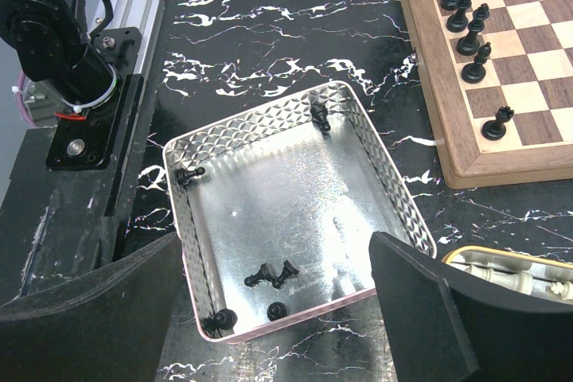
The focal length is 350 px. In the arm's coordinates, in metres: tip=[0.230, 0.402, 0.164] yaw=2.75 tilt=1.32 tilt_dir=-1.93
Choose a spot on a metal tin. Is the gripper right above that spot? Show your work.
Metal tin: pixel (301, 189)
Spot straight below the gripper: (300, 293)
Gap right in the picture: about 0.004 m
Gap up in the picture: about 0.090 m
Picture right, in the arm's axes = (cos(yaw), sin(yaw)) = (cos(2.75), sin(2.75)) = (-0.924, 0.382)
Picture up, in the arm's axes = (-sin(yaw), cos(yaw)) = (-0.382, -0.924)
Move = gap right * picture right + gap up * picture up = 0.004 * (-0.924, 0.382) + 0.090 * (-0.382, -0.924) = (-0.038, -0.082) m
Target = tip + move = (0.230, 0.402) + (-0.038, -0.082) = (0.192, 0.320) m
Distance to move = sqrt((-0.038)^2 + (-0.082)^2) = 0.090 m
Lined up (within 0.02 m)? 0.090 >= 0.02, so no
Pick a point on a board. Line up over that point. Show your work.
Board: pixel (551, 67)
Spot straight below the gripper: (300, 293)
Gap right in the picture: about 0.228 m
Gap up in the picture: about 0.177 m
Picture right, in the arm's axes = (cos(yaw), sin(yaw)) = (cos(2.75), sin(2.75)) = (-0.924, 0.382)
Picture up, in the arm's axes = (-sin(yaw), cos(yaw)) = (-0.382, -0.924)
Move = gap right * picture right + gap up * picture up = 0.228 * (-0.924, 0.382) + 0.177 * (-0.382, -0.924) = (-0.278, -0.076) m
Target = tip + move = (0.230, 0.402) + (-0.278, -0.076) = (-0.048, 0.326) m
Distance to move = sqrt((-0.278)^2 + (-0.076)^2) = 0.288 m
Lined up to begin with (within 0.02 m)? 0.288 >= 0.02, so no
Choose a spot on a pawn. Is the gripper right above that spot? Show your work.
Pawn: pixel (473, 72)
Spot straight below the gripper: (300, 293)
Gap right in the picture: about 0.160 m
Gap up in the picture: about 0.174 m
Picture right, in the arm's axes = (cos(yaw), sin(yaw)) = (cos(2.75), sin(2.75)) = (-0.924, 0.382)
Picture up, in the arm's axes = (-sin(yaw), cos(yaw)) = (-0.382, -0.924)
Move = gap right * picture right + gap up * picture up = 0.160 * (-0.924, 0.382) + 0.174 * (-0.382, -0.924) = (-0.214, -0.100) m
Target = tip + move = (0.230, 0.402) + (-0.214, -0.100) = (0.016, 0.302) m
Distance to move = sqrt((-0.214)^2 + (-0.100)^2) = 0.236 m
Lined up (within 0.02 m)? 0.236 >= 0.02, so no
